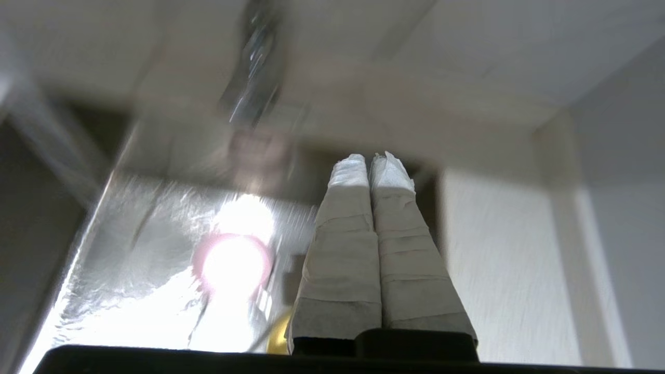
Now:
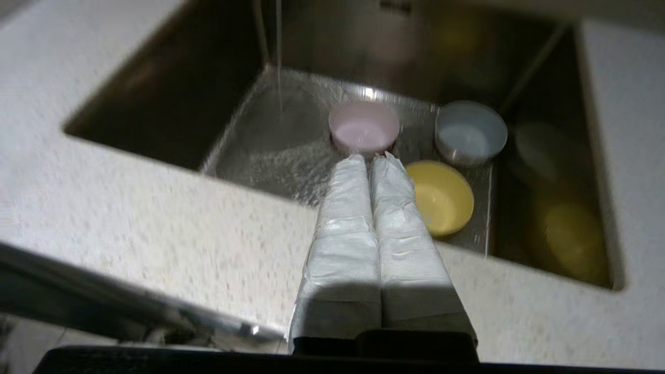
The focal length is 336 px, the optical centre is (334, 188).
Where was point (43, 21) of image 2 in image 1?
out of view
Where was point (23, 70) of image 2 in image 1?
out of view
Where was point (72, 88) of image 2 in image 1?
out of view
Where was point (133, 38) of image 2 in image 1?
out of view
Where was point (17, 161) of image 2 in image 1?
out of view
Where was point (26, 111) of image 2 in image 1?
out of view
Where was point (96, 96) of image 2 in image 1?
out of view
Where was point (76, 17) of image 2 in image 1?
out of view
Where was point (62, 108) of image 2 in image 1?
out of view
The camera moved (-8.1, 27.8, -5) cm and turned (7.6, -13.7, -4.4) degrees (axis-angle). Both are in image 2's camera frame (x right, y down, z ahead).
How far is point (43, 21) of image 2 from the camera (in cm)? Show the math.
Same point in image 1: out of view, so can't triangulate
Depth by eye ~ 37.0 cm
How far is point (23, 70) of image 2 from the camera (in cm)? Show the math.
Same point in image 1: out of view, so can't triangulate
Depth by eye ~ 33.2 cm
